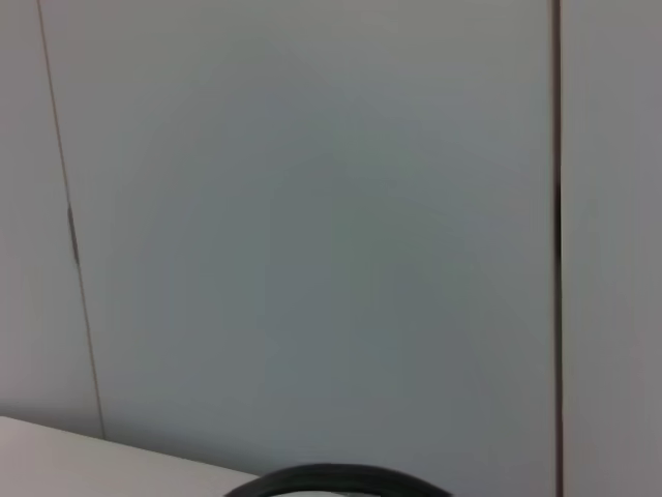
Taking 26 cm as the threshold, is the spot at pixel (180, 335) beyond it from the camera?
yep
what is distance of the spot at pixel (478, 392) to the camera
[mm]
Around 416 mm.
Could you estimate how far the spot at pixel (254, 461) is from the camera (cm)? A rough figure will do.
Roughly 51 cm.
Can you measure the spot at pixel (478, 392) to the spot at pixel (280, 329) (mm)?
That's roughly 152 mm.
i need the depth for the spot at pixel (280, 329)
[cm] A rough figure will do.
Approximately 47 cm.
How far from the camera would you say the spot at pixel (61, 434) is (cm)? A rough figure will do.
I'd estimate 57 cm.
